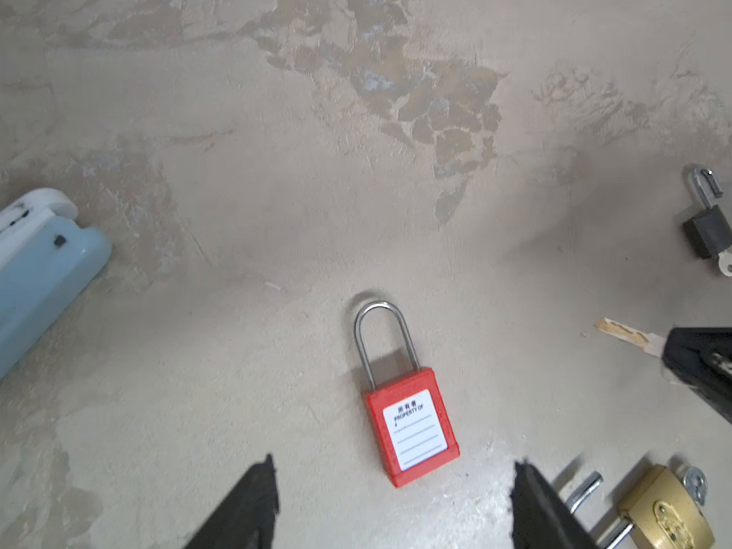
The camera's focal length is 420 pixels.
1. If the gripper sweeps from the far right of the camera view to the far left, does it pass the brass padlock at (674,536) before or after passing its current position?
before
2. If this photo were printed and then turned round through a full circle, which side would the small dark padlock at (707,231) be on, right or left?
right
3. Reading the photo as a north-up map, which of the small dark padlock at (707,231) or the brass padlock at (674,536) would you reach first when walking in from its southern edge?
the brass padlock
